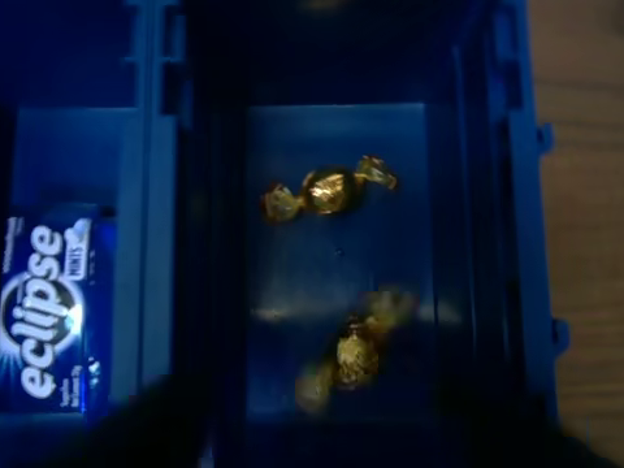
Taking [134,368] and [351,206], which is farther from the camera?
[351,206]

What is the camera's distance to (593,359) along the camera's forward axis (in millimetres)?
179

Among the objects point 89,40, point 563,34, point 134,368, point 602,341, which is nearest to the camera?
point 134,368

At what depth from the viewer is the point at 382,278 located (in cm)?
18.1

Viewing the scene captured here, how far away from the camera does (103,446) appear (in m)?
0.06

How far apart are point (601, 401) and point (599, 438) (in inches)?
0.62

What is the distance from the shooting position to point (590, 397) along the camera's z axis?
6.96 inches

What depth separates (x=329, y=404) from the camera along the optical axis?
175 mm

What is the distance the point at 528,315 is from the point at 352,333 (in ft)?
0.27

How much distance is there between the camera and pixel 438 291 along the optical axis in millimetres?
173

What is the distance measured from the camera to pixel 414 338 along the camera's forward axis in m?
0.18

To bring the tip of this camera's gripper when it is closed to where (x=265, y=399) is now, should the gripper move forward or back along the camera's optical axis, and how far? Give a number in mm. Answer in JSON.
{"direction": "back", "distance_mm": 22}

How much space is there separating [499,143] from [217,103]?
9.4 centimetres

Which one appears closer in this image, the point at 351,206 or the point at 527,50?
the point at 527,50

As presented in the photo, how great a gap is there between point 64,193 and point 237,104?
0.276 ft

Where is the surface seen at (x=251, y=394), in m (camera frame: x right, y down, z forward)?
(-0.024, 0.066, 0.174)

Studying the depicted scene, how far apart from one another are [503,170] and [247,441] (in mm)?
94

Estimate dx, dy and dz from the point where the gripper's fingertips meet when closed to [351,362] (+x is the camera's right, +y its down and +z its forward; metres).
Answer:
(0.010, 0.019, 0.069)

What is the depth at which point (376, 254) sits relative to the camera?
0.600ft

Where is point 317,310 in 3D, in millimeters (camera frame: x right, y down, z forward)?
(3, 32, 180)

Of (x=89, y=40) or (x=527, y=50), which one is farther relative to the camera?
(x=89, y=40)

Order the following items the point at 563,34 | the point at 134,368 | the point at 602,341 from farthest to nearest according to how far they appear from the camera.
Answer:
1. the point at 563,34
2. the point at 602,341
3. the point at 134,368

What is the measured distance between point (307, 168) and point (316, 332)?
71 millimetres

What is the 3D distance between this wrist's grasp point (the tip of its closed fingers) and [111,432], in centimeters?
4.9

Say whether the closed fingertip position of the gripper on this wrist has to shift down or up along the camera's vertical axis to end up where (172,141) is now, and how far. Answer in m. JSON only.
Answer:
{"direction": "up", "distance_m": 0.055}

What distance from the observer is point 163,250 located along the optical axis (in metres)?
0.11

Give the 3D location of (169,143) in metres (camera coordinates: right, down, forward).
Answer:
(-0.036, -0.023, 0.110)
